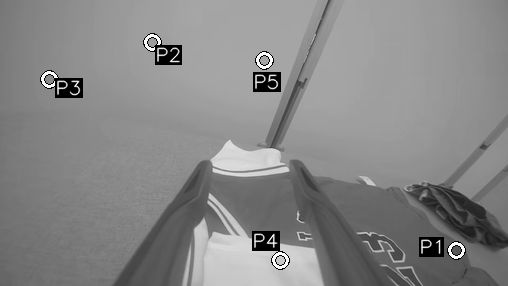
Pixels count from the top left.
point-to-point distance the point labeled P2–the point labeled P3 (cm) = 31.7
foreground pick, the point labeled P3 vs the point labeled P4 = point labeled P4
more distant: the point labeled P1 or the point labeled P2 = point labeled P2
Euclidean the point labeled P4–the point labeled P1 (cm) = 31.6
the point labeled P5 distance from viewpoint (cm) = 59.6
